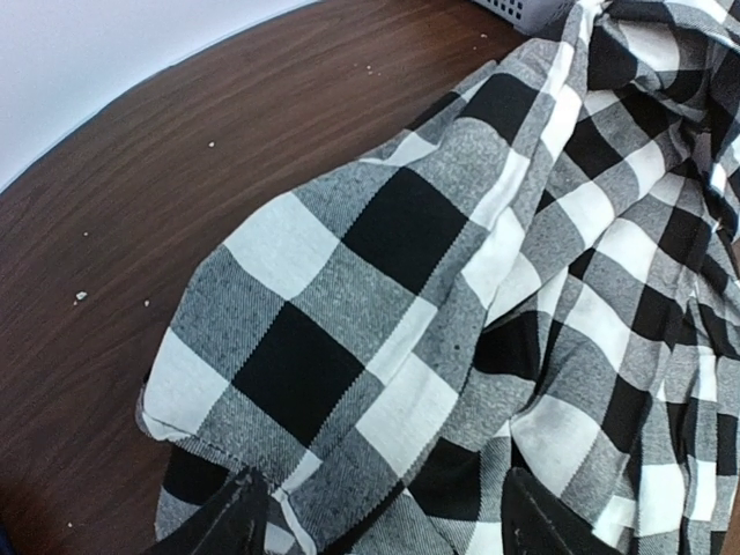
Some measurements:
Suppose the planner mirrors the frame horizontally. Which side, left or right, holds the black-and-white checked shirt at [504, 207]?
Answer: Left.
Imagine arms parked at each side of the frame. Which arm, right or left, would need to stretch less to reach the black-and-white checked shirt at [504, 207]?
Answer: Right.
